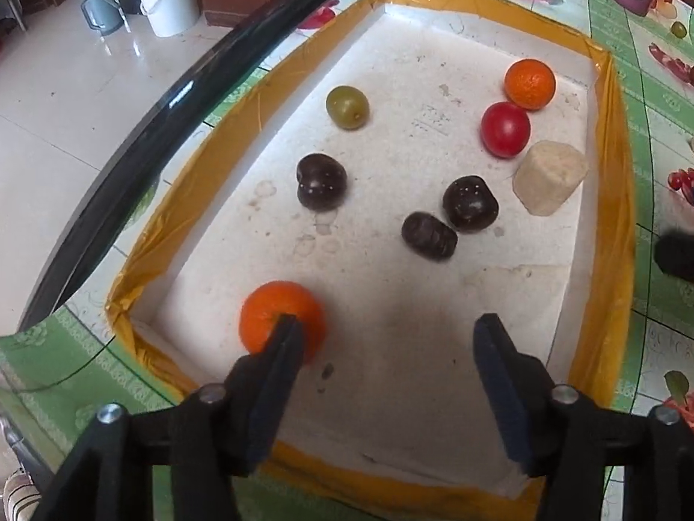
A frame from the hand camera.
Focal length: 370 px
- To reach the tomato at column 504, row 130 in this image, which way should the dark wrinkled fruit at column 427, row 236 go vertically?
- up
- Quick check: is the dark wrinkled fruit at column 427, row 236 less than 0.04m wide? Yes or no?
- yes
